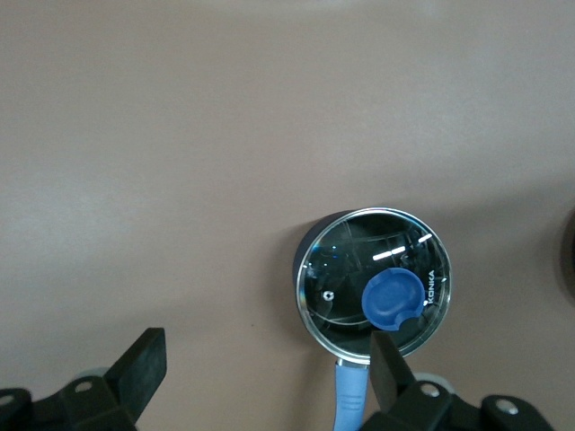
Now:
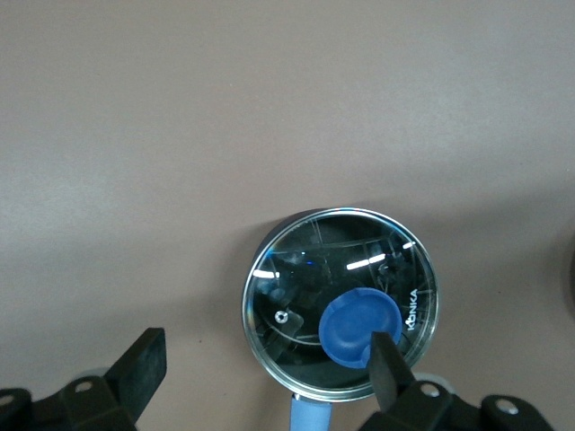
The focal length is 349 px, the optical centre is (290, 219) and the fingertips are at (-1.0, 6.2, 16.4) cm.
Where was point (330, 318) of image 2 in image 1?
[370, 292]
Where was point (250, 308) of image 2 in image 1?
[302, 291]
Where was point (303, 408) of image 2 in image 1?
[345, 372]
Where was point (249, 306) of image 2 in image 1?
[301, 289]
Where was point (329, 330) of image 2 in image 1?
[369, 302]
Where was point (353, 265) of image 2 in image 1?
[378, 256]
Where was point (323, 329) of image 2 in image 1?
[365, 300]
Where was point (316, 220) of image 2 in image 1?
[349, 219]
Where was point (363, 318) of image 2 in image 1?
[394, 292]
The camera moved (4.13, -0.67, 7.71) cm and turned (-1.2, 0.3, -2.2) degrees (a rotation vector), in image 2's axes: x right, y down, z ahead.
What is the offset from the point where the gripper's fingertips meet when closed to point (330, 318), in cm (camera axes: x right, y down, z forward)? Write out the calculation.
Same point in image 1: (370, 292)
Lens distortion: small
Without the rotation = (370, 292) rotated by (1.2, -0.3, 2.2) degrees = (365, 287)
Disparity in x = 365 - 330 = 35 px
Pixels from centre = 365 - 290 = 75 px
Depth = (focal length × move right - pixels from centre × move ahead) / disparity = (349 × 4.13 - 75 × 7.71) / 35 = (1441.37 - 578.25) / 35 = 863.12 / 35 = 24.7 cm
Right of the camera = (x - centre x) × depth / focal length = (330 - 290) × 24.7 / 349 = 2.8 cm
Down from the camera = (y - centre y) × depth / focal length = (318 - 219) × 24.7 / 349 = 7.0 cm
Offset = (right, down, depth) - fingertips = (2.8, 7.0, 24.7) - (-1.0, 6.2, 16.4) = (3.8, 0.8, 8.3) cm
Between the fingers? no
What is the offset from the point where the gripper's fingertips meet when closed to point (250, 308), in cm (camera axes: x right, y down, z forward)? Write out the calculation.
Same point in image 1: (302, 291)
Lens distortion: small
Without the rotation = (302, 291) rotated by (1.2, -0.3, 2.2) degrees = (298, 284)
Disparity in x = 298 - 250 = 48 px
Pixels from centre = 298 - 290 = 8 px
Depth = (focal length × move right - pixels from centre × move ahead) / disparity = (349 × 4.13 - 8 × 7.71) / 48 = (1441.37 - 61.68) / 48 = 1379.69 / 48 = 28.7 cm
Right of the camera = (x - centre x) × depth / focal length = (250 - 290) × 28.7 / 349 = -3.3 cm
Down from the camera = (y - centre y) × depth / focal length = (308 - 219) × 28.7 / 349 = 7.3 cm
Offset = (right, down, depth) - fingertips = (-3.3, 7.3, 28.7) - (-1.0, 6.2, 16.4) = (-2.3, 1.1, 12.3) cm
Between the fingers? no
